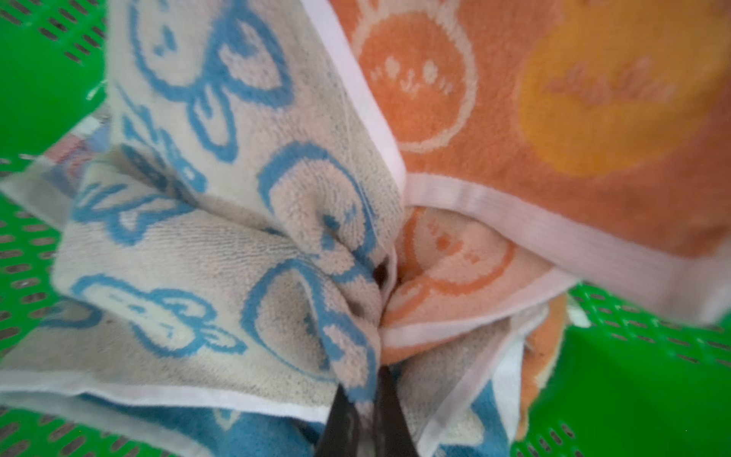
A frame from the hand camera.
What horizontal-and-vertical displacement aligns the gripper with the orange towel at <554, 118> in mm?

Right by 48 mm, then up by 82 mm.

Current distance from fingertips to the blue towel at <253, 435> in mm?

55 mm.

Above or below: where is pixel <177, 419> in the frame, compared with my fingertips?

Below.

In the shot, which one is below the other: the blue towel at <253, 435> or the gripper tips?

The blue towel at <253, 435>.

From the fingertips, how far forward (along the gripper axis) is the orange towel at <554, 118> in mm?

5 mm.

